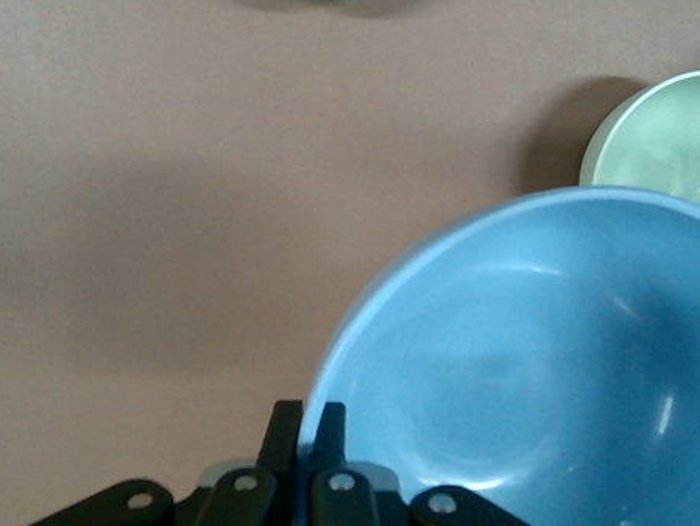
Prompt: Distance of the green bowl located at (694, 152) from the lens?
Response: 15.8 in

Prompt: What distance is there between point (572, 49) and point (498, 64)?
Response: 2.0 in

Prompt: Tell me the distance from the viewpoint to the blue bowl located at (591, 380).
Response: 7.4 in

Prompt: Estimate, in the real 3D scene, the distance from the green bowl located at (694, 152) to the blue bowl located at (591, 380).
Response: 11.3 in

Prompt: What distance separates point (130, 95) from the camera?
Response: 14.2 in

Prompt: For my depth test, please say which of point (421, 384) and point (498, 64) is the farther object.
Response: point (498, 64)

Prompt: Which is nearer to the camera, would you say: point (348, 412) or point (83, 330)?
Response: point (348, 412)

